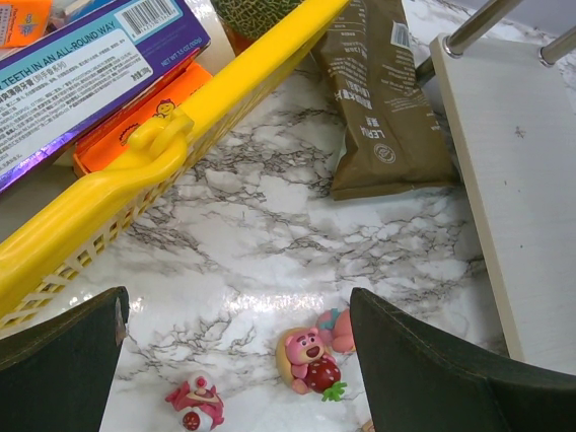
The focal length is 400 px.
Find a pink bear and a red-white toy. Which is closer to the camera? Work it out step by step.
Pink bear: pixel (311, 359), depth: about 36.3 cm
Red-white toy: pixel (198, 405), depth: about 31.0 cm
Compare the depths: 31.0 < 36.3
Answer: red-white toy
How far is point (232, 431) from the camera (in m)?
0.363
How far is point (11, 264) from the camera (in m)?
0.123
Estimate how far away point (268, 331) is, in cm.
39.4
